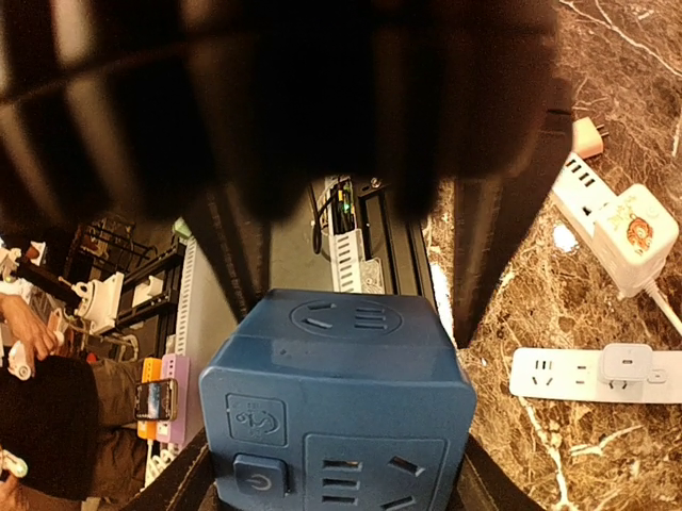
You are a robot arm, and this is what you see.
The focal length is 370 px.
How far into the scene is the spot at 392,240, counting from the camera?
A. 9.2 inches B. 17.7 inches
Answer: B. 17.7 inches
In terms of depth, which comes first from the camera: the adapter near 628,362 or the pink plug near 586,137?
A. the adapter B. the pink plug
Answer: A. the adapter
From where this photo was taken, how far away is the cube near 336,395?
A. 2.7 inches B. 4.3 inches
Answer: A. 2.7 inches
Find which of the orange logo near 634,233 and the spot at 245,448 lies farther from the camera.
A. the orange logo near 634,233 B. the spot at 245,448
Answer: A. the orange logo near 634,233
